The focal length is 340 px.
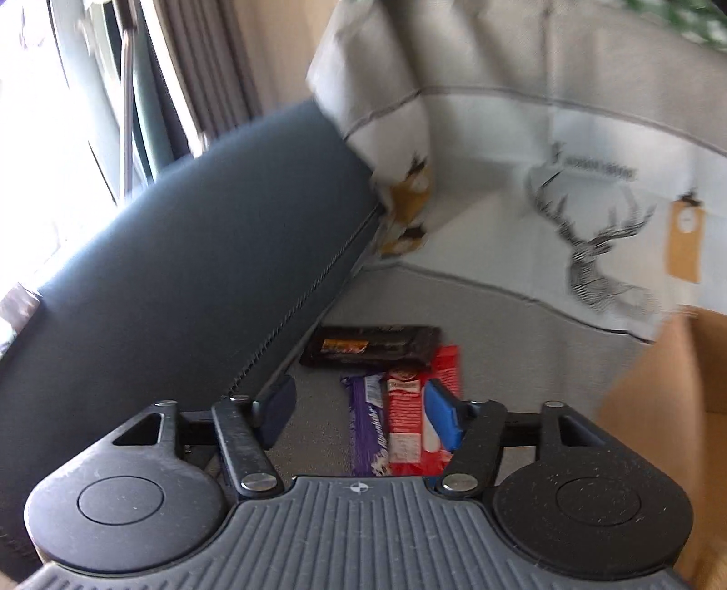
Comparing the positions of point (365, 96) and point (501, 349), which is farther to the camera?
point (365, 96)

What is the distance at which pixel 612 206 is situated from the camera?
345 millimetres

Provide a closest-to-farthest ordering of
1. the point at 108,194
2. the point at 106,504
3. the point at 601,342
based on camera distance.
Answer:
the point at 106,504
the point at 601,342
the point at 108,194

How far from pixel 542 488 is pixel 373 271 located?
13.77 inches

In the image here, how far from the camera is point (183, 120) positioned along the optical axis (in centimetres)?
52.3

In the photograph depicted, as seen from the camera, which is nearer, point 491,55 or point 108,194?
point 491,55

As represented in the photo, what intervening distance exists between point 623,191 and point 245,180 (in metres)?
0.45

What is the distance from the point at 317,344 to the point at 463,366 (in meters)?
0.13

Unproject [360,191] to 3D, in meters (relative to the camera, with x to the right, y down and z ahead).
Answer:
(0.002, -0.132, 0.383)

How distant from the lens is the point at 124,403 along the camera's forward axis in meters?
0.17

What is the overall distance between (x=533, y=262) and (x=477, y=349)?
0.14 m

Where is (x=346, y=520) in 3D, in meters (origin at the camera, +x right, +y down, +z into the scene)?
(-0.002, 0.036, 0.048)

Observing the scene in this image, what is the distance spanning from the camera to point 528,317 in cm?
30.1

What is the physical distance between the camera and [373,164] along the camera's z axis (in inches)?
13.85

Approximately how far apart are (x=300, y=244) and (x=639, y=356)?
1.152 ft

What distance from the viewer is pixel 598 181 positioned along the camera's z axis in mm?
343

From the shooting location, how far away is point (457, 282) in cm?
34.8

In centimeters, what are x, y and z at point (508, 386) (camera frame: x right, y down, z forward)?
(12.5, 6.8, 25.9)

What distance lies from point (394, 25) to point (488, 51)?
0.13m

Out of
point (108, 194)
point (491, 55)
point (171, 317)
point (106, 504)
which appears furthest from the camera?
point (108, 194)

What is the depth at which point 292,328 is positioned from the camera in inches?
12.73

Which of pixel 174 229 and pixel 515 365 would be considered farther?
pixel 515 365

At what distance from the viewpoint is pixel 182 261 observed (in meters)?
0.22
